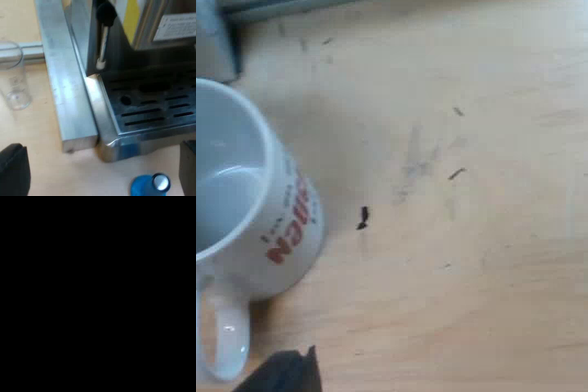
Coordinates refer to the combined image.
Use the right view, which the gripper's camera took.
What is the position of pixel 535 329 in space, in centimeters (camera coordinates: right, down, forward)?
(7.3, 6.8, 33.4)

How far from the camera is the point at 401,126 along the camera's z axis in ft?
1.239

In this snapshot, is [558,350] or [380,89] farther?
[380,89]

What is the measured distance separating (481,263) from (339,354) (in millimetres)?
86

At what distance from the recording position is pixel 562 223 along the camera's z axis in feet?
1.146

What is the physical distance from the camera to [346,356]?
34.2 centimetres

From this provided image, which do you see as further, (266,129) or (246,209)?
(246,209)

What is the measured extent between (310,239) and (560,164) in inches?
5.46

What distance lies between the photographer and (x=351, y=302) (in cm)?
35.0

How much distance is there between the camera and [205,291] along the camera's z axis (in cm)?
30.8

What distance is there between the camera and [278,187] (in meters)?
0.282

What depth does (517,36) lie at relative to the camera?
0.386 metres

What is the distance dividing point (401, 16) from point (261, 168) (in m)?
0.121

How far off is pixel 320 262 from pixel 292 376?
0.855ft

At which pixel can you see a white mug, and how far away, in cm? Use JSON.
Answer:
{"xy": [196, 195], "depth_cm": 36.3}

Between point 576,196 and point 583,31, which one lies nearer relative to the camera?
point 576,196

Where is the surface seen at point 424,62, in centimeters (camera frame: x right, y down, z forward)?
(1.9, -7.6, 38.8)

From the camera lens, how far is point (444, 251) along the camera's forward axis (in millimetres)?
352
